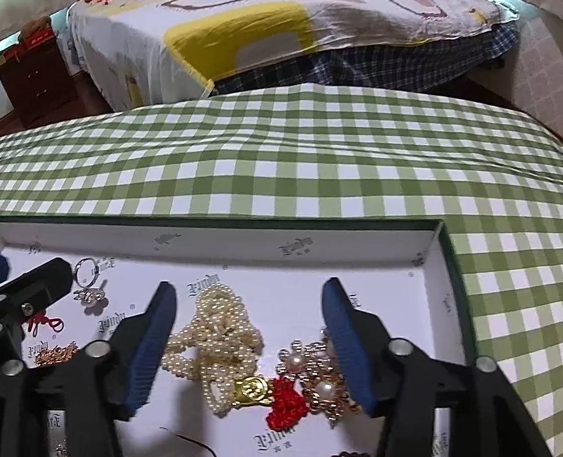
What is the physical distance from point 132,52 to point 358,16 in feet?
1.26

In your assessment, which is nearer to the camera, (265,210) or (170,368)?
(170,368)

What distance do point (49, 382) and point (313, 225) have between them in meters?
0.13

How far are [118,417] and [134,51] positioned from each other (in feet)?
1.65

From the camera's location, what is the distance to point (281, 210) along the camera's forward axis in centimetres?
19.9

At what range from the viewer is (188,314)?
0.16 metres

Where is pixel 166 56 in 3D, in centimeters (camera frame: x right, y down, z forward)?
(-13.4, -20.6, 31.2)

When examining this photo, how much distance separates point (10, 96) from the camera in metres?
1.23

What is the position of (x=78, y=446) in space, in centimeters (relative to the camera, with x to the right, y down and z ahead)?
(-3.8, 4.5, 4.0)

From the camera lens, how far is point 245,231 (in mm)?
158

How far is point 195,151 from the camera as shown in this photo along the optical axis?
9.07 inches

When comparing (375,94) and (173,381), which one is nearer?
(173,381)

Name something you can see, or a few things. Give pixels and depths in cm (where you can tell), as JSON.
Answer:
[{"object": "pearl necklace", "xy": [218, 334]}, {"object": "pearl flower brooch", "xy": [315, 379], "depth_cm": 12.3}]

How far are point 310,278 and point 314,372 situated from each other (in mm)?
56

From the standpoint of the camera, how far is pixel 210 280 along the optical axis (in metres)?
0.17

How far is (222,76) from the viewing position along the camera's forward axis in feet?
1.18

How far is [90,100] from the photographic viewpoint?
1.54m

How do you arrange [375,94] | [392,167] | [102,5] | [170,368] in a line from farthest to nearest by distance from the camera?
[102,5] > [375,94] > [392,167] > [170,368]
